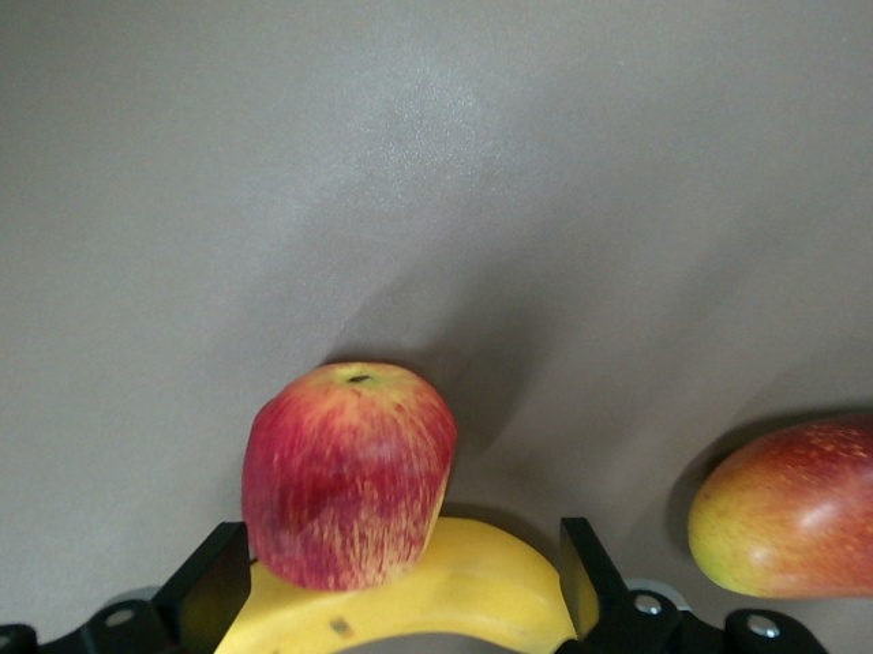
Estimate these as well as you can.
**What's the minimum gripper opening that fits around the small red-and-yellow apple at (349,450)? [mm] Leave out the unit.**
64

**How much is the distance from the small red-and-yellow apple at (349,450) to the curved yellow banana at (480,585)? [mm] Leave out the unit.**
81

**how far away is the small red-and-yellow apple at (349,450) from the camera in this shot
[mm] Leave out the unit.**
155

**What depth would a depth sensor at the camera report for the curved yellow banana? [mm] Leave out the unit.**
193

